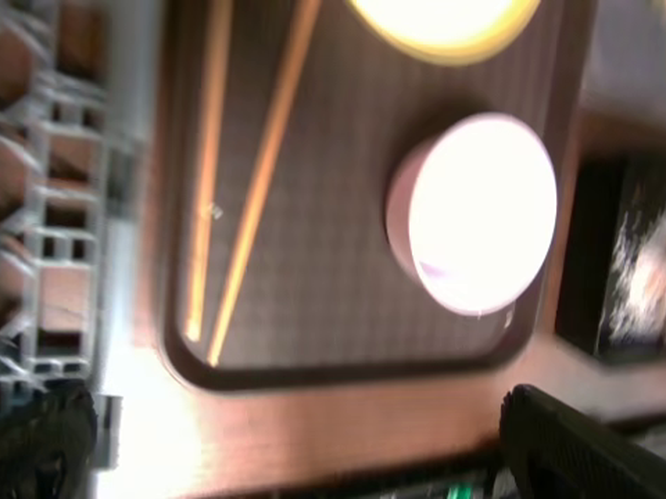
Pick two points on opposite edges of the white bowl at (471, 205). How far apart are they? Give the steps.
Actual size ≈ 12.0 cm
Edge pixels: (412, 277), (543, 145)
Apparent size = √((543 - 412)² + (277 - 145)²) = 186 px
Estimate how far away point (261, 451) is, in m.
0.305
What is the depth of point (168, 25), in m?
0.239
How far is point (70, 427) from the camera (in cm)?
8.6
